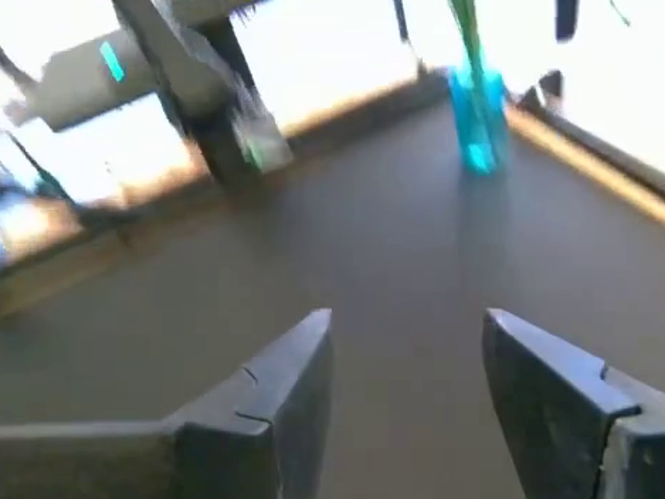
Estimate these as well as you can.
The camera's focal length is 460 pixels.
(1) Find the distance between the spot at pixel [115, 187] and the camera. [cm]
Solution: It's 68 cm away.
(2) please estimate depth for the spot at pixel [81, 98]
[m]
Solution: About 0.87 m from the camera.
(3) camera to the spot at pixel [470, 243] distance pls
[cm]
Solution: I'd estimate 44 cm.
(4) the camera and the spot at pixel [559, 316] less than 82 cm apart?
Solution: yes
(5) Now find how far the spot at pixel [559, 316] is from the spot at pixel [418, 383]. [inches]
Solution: My estimate is 5 in.
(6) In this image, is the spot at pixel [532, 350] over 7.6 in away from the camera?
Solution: no
